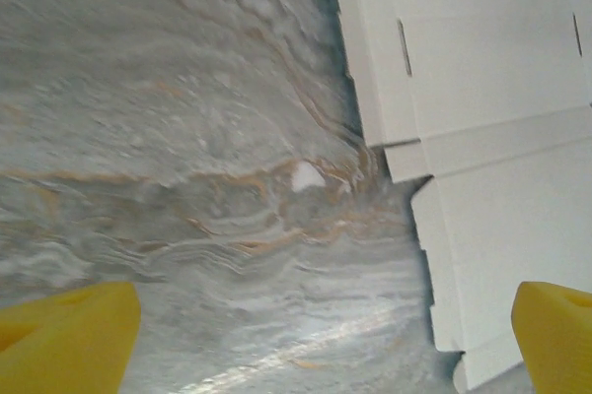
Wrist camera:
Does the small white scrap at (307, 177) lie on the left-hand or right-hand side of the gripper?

left

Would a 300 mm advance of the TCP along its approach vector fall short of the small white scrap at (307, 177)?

no

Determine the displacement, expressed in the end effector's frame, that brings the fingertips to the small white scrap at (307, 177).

10 mm left / 42 mm down / 141 mm forward

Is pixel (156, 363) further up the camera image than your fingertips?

no

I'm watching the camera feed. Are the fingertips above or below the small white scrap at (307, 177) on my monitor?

below

